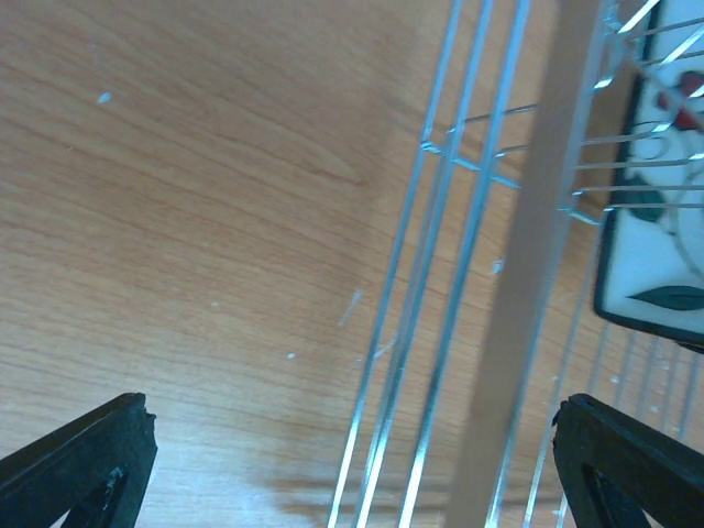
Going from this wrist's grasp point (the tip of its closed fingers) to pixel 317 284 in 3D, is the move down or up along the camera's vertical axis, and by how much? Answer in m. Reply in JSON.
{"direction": "up", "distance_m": 0.026}

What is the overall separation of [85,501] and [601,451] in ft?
0.31

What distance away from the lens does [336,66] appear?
0.19 m

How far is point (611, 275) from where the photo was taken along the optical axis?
239 mm

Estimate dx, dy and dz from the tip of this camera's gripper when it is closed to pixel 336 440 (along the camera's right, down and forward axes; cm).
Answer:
(-0.7, 5.1, 11.4)

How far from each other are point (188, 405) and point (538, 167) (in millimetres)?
155

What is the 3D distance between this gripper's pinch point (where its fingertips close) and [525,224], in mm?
60

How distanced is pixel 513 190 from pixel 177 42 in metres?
0.19

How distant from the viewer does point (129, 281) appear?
0.530 feet

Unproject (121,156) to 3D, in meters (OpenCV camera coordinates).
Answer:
(-0.083, -0.040, 0.157)

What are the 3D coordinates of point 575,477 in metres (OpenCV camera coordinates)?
(0.046, 0.043, 0.085)

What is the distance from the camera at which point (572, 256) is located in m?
0.28

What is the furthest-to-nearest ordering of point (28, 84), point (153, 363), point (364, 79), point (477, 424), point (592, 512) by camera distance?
1. point (364, 79)
2. point (153, 363)
3. point (28, 84)
4. point (477, 424)
5. point (592, 512)

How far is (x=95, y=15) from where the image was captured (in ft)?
0.49

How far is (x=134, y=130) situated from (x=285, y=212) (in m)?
0.07

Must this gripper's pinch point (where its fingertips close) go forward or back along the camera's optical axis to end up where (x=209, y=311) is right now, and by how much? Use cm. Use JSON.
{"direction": "forward", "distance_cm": 8.1}

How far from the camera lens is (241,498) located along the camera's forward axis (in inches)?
7.46

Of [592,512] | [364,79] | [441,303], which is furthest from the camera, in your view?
[441,303]

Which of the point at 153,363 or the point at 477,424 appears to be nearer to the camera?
the point at 477,424

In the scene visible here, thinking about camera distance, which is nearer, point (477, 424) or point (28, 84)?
point (477, 424)

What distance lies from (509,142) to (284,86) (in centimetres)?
13.4

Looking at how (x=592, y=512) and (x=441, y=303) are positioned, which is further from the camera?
(x=441, y=303)

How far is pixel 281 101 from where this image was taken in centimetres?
18.2

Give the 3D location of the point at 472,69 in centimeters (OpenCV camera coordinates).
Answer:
(6.5, -10.3, 22.5)

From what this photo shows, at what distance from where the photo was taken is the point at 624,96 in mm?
283

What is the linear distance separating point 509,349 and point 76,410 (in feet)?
0.50

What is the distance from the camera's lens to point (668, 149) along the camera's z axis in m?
0.23
